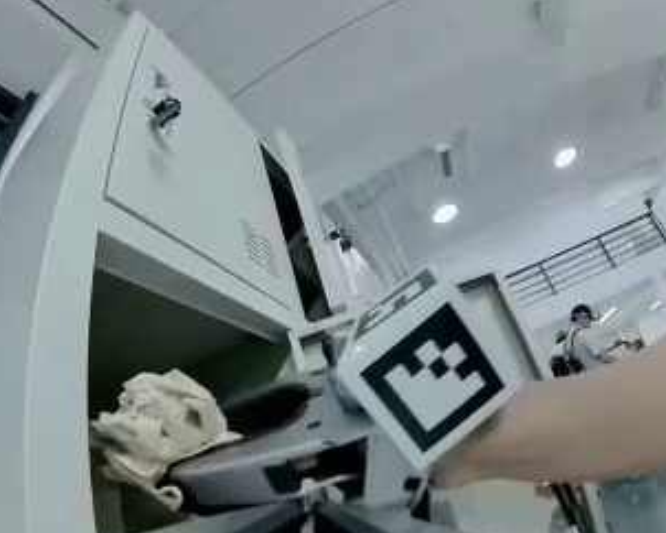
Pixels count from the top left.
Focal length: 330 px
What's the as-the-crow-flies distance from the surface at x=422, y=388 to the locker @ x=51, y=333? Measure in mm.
175
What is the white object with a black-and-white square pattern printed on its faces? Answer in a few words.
A fiducial marker cube
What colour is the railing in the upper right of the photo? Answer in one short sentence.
The railing is black.
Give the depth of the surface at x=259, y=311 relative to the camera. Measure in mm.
324
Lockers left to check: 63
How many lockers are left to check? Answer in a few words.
63 lockers
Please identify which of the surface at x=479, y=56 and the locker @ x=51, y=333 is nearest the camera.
locker @ x=51, y=333
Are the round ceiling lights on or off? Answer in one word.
On
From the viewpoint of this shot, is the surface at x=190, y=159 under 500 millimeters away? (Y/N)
Y
